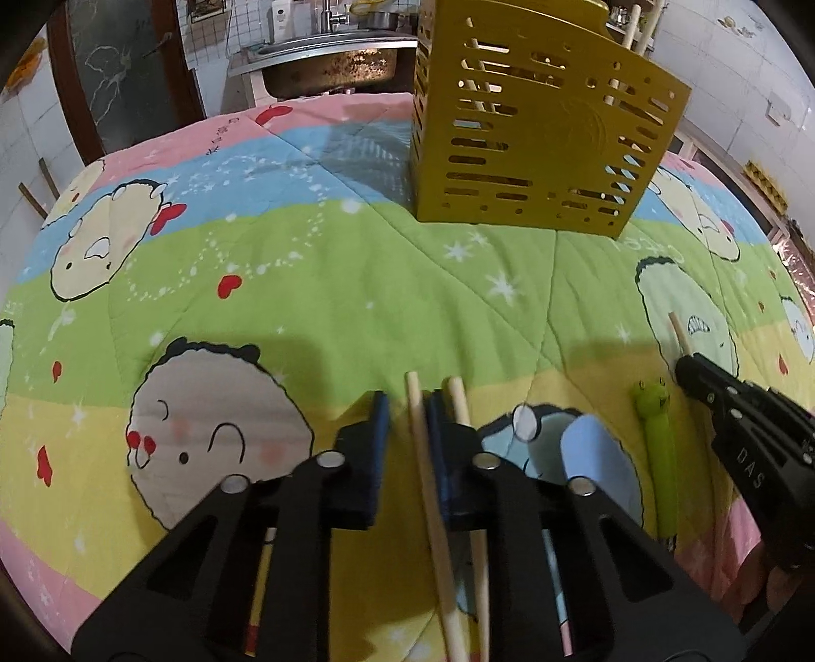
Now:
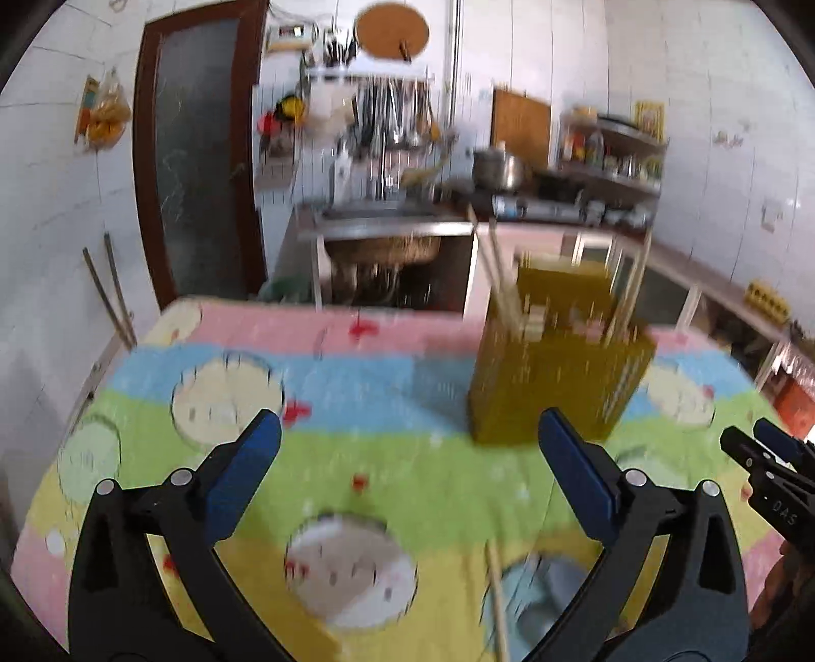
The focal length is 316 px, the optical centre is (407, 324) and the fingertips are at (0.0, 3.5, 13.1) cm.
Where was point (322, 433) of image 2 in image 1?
[191, 230]
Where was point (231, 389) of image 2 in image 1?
[110, 223]
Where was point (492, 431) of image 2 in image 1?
[440, 198]
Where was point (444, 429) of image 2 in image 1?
[366, 193]
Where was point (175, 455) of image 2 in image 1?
[47, 321]
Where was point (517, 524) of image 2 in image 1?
[492, 338]
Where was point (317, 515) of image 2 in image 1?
[165, 353]
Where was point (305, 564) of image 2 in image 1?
[151, 436]
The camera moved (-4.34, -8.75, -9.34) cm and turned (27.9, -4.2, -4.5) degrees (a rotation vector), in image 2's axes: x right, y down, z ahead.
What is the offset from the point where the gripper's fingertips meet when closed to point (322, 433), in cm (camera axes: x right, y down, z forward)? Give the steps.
Same point in image 1: (191, 230)
Lens distortion: too large to triangulate
Estimated depth ≈ 27.7 cm
Right of the camera ≈ -8.0 cm
Down from the camera ≈ 10.2 cm
From the fingertips = (right, down, depth) − fingertips = (-8.0, 10.2, 27.7) − (0.0, 3.5, 13.1) = (-8.0, 6.7, 14.6) cm
If I closed now, would that point be between the fingertips? no
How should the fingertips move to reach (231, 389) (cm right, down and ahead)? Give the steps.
Same point in image 1: (110, 223)
Lens distortion: too large to triangulate
Estimated depth ≈ 30.7 cm
Right of the camera ≈ -19.7 cm
Down from the camera ≈ 7.3 cm
From the fingertips = (right, down, depth) − fingertips = (-19.7, 7.3, 30.7) − (0.0, 3.5, 13.1) = (-19.7, 3.8, 17.6) cm
If I closed now, would that point be between the fingertips? no
